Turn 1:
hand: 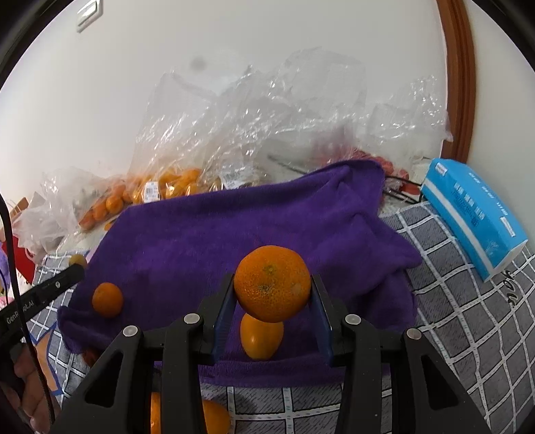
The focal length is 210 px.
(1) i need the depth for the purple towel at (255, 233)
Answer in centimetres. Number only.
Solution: 23.9
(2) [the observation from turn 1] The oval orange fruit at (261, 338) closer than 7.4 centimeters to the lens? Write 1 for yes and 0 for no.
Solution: 0
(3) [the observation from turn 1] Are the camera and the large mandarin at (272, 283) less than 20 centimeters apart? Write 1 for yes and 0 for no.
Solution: 1
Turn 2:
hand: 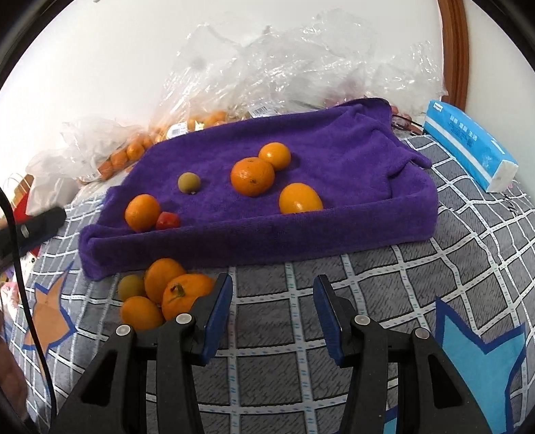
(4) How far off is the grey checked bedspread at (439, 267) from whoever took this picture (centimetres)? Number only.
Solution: 11.7
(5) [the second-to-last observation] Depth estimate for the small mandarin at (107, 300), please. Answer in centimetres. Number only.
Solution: 15.7
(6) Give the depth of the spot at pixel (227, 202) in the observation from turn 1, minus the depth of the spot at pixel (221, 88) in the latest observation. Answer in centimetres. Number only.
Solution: -5.7
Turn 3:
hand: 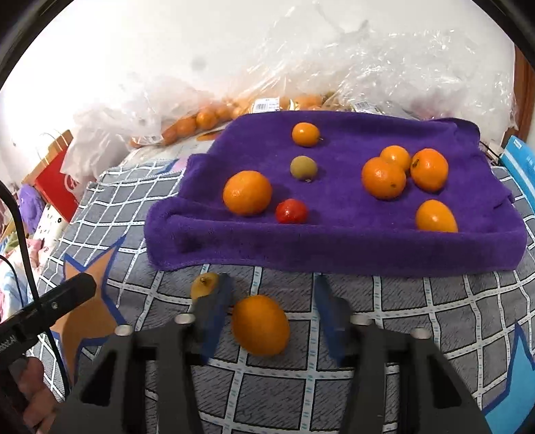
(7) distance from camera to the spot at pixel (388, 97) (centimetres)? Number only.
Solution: 23.5
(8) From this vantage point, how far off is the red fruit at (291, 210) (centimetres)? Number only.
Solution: 15.0
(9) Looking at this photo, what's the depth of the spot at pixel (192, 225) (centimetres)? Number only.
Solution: 13.9
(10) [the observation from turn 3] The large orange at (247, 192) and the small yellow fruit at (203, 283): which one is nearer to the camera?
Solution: small yellow fruit
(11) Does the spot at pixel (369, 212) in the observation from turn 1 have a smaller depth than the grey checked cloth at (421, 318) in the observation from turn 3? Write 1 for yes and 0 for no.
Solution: 0
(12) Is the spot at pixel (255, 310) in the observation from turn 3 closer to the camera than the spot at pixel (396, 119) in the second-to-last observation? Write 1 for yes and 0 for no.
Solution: 1
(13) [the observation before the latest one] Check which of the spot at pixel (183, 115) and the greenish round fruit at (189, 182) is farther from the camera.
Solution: spot at pixel (183, 115)
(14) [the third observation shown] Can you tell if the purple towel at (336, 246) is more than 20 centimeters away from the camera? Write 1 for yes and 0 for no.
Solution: 0
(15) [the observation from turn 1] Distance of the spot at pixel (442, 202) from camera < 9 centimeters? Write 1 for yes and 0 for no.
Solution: 0
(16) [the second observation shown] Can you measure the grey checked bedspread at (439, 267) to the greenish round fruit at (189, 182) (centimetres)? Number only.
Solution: 25.1
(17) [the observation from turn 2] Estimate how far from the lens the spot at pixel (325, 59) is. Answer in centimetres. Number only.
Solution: 22.9
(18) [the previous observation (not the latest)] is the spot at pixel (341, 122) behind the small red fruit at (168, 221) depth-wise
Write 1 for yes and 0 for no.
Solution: 1
